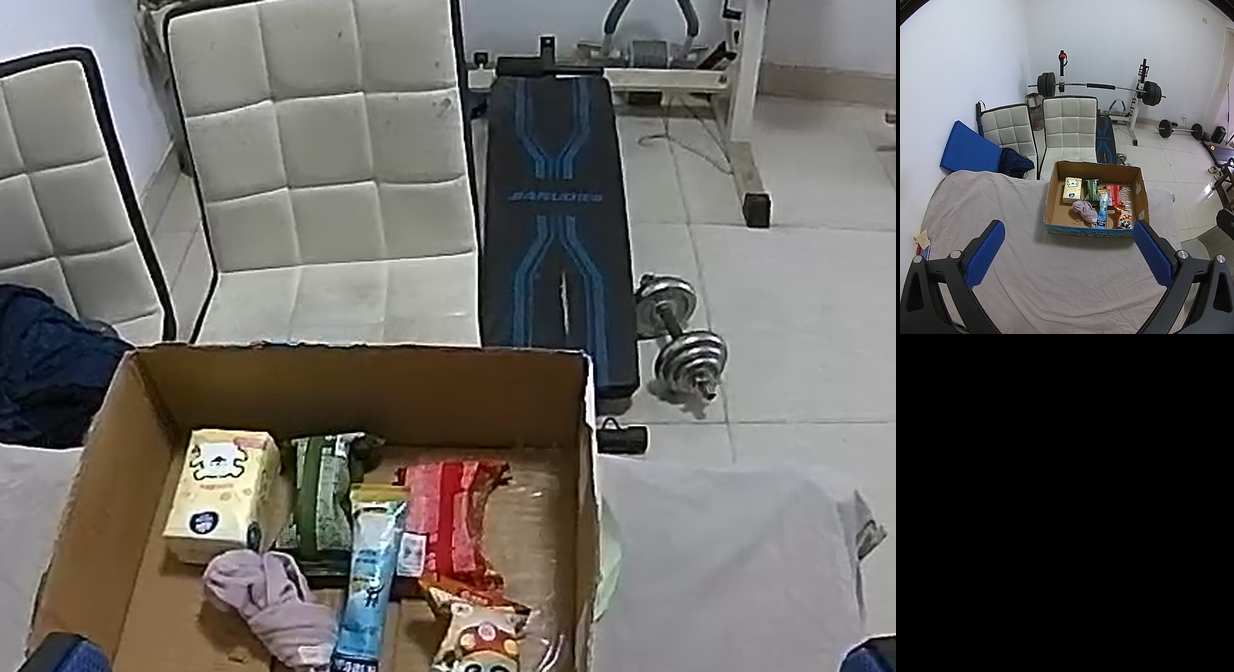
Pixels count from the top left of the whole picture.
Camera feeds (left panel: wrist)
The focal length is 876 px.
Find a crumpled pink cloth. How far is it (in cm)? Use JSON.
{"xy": [273, 601], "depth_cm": 52.4}
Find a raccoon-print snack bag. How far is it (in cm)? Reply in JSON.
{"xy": [480, 658], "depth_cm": 49.1}
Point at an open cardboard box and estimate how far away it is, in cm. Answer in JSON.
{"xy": [88, 509], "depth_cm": 52.6}
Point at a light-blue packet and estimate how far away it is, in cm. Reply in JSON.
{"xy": [369, 601], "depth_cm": 53.2}
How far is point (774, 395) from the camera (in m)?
1.553
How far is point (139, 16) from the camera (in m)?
1.809
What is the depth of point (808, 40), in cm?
207.6
